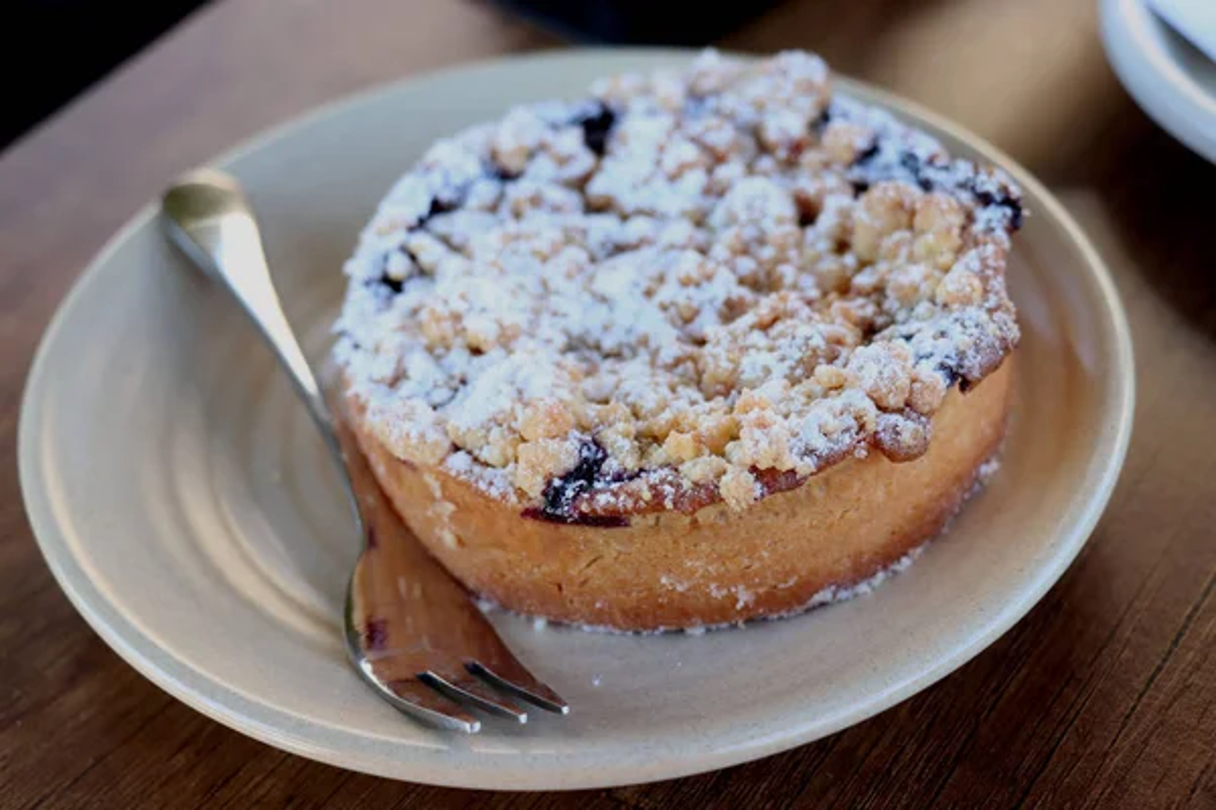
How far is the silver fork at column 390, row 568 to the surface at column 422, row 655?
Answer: 0.022 metres.
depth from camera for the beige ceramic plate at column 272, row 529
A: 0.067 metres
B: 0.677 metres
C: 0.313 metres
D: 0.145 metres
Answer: C
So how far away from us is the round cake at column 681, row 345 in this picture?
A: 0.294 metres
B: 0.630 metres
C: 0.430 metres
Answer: A
